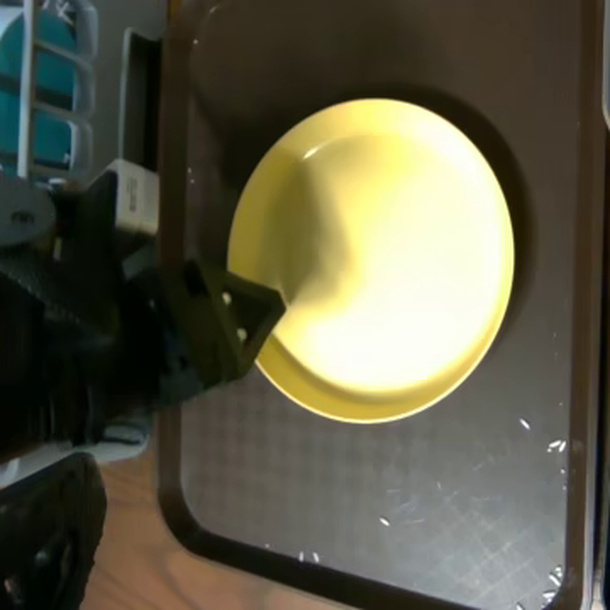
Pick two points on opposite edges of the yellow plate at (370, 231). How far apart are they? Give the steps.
Physical span ≈ 19.1 cm
Edge pixels: (329, 109), (420, 409)
Apparent span = √((420 - 329)² + (409 - 109)²) = 313 px
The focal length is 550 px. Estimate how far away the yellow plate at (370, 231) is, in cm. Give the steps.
Distance from the camera = focal length · physical span / apparent span = 550 · 19.1 / 313 = 33.6 cm
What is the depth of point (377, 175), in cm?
33.2
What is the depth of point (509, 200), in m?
0.297
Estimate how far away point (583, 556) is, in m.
0.277
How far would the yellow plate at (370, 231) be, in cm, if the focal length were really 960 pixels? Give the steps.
Distance from the camera = focal length · physical span / apparent span = 960 · 19.1 / 313 = 58.6 cm
